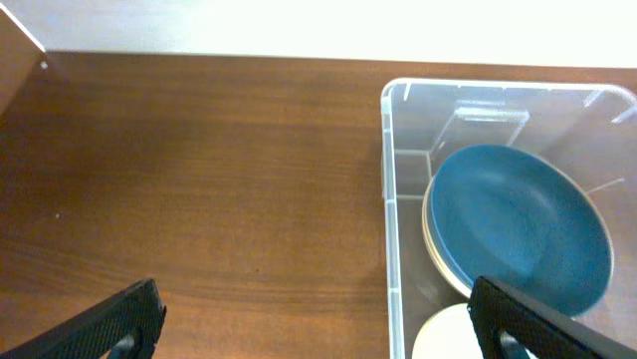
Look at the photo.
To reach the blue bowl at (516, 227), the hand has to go right.
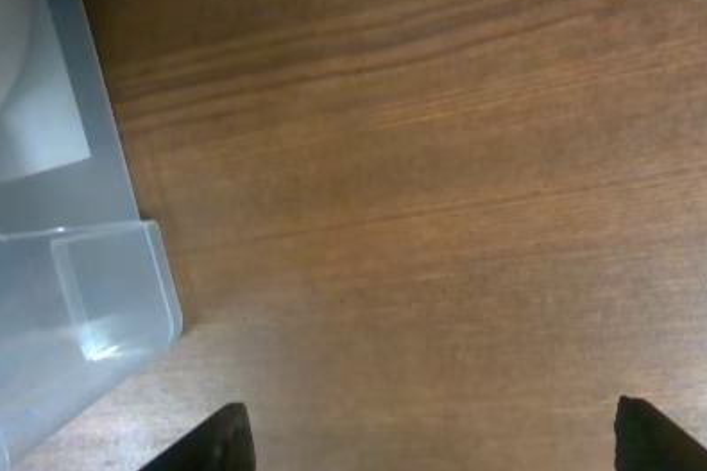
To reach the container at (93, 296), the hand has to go left.
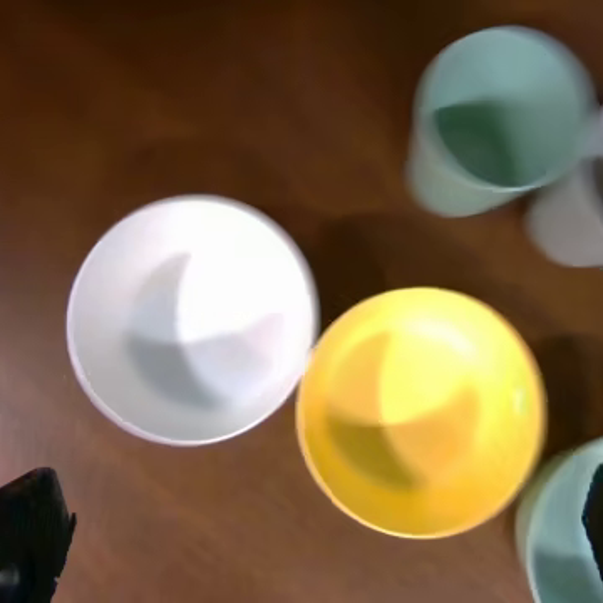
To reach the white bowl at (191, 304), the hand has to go left.
